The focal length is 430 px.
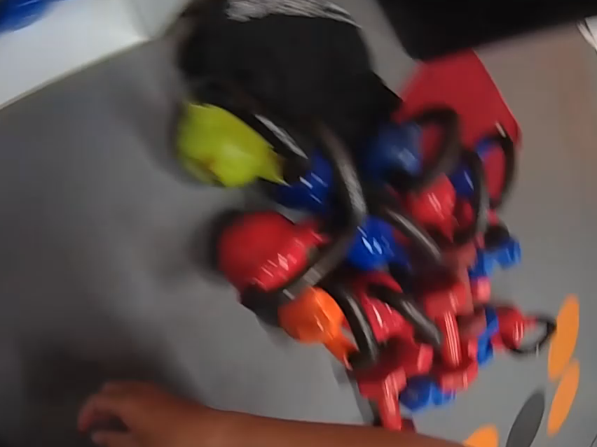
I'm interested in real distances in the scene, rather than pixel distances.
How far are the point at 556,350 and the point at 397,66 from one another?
1.220 metres

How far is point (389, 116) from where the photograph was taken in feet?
2.365

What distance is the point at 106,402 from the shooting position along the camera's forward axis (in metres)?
0.355

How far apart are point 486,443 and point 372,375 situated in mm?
580

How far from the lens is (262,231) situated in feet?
1.791

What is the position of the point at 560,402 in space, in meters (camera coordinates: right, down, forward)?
(1.147, 0.726, 1.473)

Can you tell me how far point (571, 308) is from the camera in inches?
54.17

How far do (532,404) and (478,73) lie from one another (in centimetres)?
109.2

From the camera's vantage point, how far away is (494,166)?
76.8cm

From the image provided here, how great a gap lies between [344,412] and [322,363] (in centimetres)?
12.6

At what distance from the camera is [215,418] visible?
0.334 meters

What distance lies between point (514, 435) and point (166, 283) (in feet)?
4.229

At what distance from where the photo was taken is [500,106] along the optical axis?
1001 millimetres

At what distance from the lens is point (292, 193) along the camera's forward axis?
595mm

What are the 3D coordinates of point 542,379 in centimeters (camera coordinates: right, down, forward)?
(88.7, 53.0, 128.1)

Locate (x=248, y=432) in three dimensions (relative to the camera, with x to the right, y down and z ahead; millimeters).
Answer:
(-38, 173, 327)

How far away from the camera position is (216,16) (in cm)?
55.1
